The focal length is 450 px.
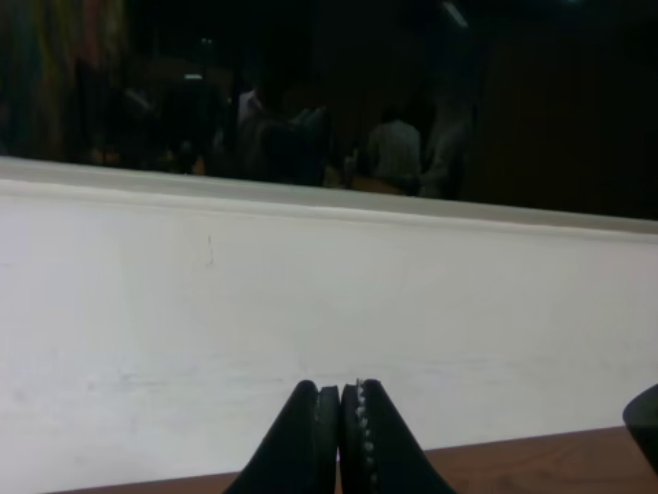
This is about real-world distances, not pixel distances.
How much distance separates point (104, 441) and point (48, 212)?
27.9 cm

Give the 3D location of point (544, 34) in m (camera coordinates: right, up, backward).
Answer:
(0.319, 0.313, -0.645)

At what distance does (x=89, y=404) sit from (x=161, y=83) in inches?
15.03

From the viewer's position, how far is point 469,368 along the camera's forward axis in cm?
65.2

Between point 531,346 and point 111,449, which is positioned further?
point 531,346

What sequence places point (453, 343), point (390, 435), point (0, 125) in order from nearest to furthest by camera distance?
point (390, 435), point (0, 125), point (453, 343)

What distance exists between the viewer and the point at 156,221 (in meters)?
0.46

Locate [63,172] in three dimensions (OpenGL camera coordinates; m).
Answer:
(-0.266, 0.075, -0.450)

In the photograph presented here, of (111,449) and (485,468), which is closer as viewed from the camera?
(111,449)

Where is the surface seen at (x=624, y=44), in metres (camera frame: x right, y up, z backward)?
(0.468, 0.320, -0.686)

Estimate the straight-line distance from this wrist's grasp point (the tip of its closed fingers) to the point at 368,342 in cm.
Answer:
50.1

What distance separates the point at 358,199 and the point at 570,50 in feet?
1.40

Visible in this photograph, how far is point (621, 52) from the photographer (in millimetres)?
689

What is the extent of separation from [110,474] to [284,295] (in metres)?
0.31

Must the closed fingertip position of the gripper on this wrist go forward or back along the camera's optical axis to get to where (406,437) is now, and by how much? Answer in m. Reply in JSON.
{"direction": "back", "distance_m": 0.028}

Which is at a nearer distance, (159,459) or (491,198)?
(159,459)

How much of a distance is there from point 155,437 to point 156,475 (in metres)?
0.06

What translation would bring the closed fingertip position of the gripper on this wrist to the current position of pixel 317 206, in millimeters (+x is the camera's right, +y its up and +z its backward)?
(-15, 80, -419)

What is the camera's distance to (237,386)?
55.2 centimetres

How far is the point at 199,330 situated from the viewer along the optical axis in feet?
1.68

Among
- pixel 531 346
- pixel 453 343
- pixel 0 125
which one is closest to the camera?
pixel 0 125

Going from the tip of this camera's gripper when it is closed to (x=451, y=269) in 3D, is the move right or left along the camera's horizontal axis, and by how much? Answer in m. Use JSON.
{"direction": "right", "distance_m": 0.161}

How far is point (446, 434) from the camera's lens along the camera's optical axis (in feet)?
2.25

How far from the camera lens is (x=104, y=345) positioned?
19.21 inches

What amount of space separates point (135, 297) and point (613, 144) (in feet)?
2.53

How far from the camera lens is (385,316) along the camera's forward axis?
57.9cm

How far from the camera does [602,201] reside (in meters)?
0.77
